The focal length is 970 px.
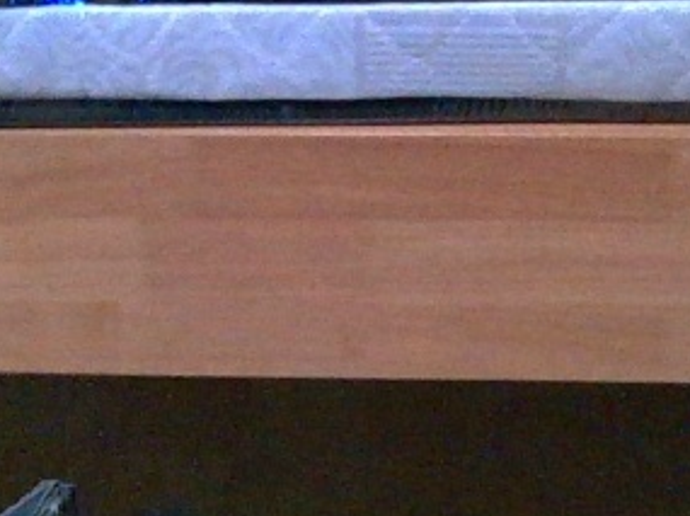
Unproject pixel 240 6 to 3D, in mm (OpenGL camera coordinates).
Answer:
(-55, 133, -518)

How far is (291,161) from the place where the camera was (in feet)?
1.76

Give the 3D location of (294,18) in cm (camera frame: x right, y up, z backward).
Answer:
(-2.6, 12.6, -51.5)

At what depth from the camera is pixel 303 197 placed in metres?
0.55

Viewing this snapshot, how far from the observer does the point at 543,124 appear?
1.729 ft

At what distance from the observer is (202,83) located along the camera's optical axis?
1.776ft

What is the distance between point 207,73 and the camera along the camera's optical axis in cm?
53.8

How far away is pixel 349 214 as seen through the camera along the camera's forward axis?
21.65 inches

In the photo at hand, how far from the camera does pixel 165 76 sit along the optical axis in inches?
21.31

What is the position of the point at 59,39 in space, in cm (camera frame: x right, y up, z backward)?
(-15.6, 11.9, -53.7)

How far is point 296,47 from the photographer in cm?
52.4

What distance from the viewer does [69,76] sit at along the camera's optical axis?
54.9cm
